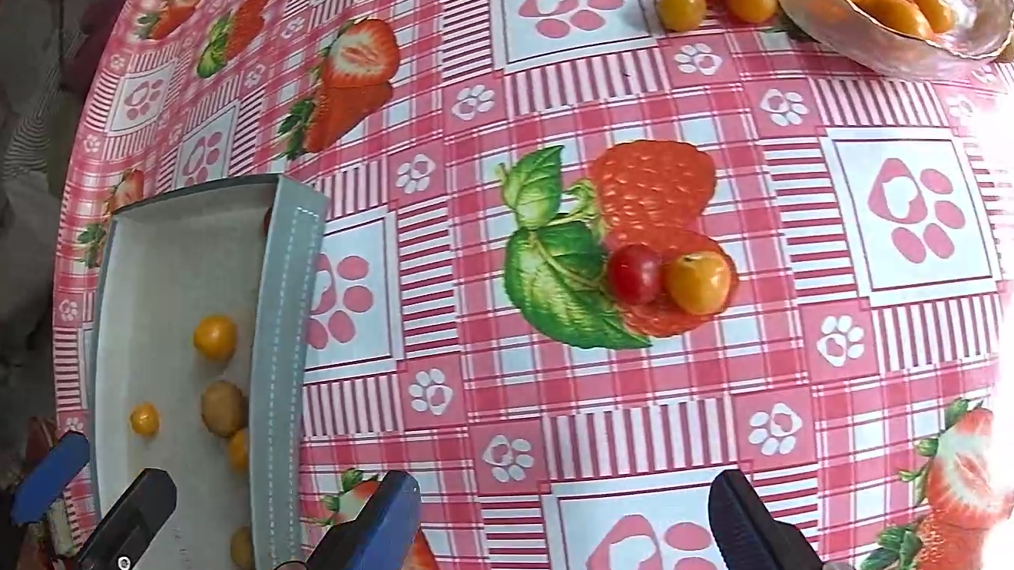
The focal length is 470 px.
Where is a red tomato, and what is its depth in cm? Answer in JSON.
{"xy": [632, 273], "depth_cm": 15.3}
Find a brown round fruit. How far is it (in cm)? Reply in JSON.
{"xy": [222, 405], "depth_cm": 18.2}
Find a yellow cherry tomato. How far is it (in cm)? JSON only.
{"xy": [679, 9], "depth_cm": 15.3}
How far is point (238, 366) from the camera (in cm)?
20.5
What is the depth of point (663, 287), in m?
0.155
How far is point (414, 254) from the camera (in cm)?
18.9
